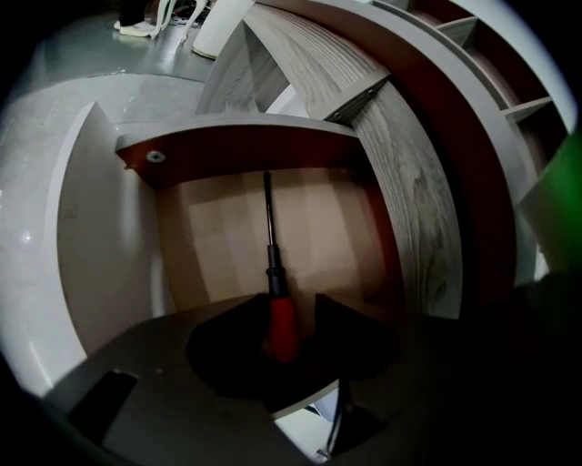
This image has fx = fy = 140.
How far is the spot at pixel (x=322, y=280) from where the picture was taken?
98 millimetres

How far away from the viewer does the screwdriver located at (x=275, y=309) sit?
89 millimetres

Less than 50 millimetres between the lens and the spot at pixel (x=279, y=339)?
no

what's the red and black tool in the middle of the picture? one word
screwdriver

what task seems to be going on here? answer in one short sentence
the gripper is putting a screwdriver into an open drawer or taking it out.

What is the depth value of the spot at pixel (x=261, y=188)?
91 millimetres

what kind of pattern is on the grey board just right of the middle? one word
woodgrain

